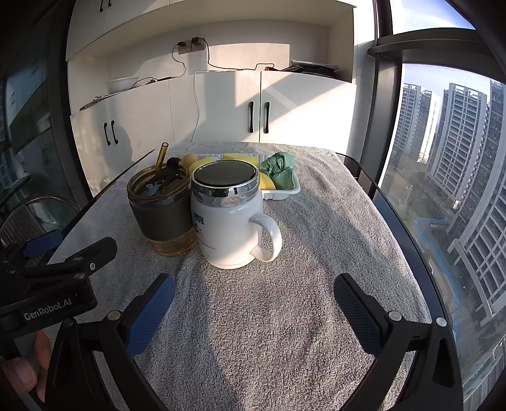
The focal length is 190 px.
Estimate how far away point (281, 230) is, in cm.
30.8
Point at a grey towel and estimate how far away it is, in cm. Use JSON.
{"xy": [259, 336], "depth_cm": 17.9}
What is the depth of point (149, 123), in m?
0.713
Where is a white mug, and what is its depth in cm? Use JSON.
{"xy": [227, 209], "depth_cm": 19.4}
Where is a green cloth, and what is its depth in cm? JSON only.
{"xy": [278, 166], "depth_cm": 39.7}
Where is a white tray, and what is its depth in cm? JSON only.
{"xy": [268, 194], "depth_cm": 35.8}
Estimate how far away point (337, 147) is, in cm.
73.0
